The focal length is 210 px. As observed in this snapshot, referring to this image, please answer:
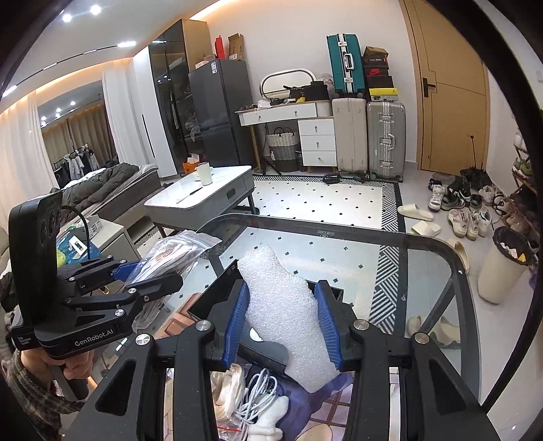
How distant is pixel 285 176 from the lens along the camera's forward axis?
2.05 metres

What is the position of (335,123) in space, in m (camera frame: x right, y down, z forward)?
(0.468, -0.973, 1.585)

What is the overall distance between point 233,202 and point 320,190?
0.77m

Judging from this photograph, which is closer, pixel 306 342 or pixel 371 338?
pixel 371 338

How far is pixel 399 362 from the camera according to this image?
61 mm

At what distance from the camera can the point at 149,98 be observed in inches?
83.97

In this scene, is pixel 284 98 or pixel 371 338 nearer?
pixel 371 338

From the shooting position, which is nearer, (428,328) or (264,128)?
(428,328)

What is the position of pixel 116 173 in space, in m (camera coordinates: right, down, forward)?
(-1.496, -0.563, 1.387)

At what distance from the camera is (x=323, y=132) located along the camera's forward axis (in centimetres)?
169.4

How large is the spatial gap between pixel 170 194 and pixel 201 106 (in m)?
1.47

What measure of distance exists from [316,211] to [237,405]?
1304mm

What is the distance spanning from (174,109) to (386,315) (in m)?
3.09

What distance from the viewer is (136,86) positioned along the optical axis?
2046 millimetres

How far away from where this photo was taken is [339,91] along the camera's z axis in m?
1.43

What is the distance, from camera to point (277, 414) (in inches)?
6.71

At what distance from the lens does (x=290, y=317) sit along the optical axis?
0.10 meters

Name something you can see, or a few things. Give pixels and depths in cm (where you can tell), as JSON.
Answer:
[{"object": "white plush", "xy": [267, 427]}, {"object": "foam", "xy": [287, 317], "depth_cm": 10.5}]
